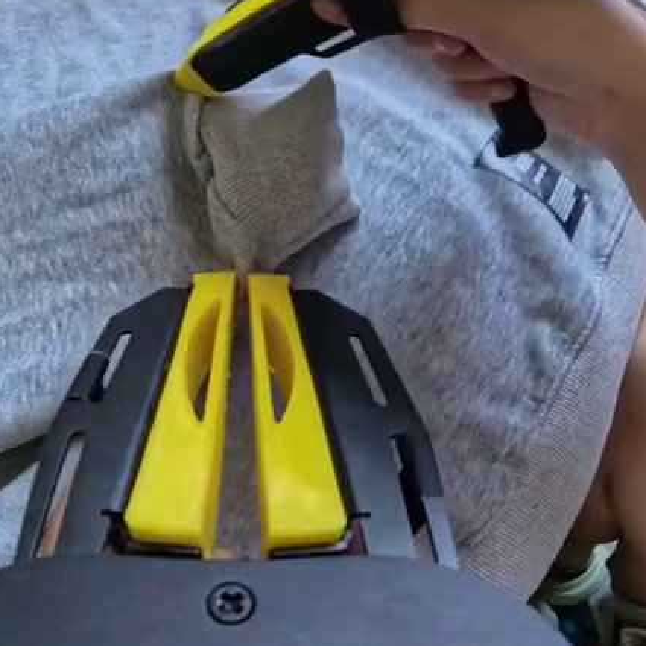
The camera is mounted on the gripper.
[INFO] depth reading for the spot at column 464, row 198: 23.0 cm
[INFO] depth reading for the spot at column 595, row 164: 24.5 cm
[INFO] distance from camera to the spot at column 385, row 166: 23.1 cm
[INFO] nearer item, the spot at column 221, row 579 vs the spot at column 38, row 228: the spot at column 221, row 579
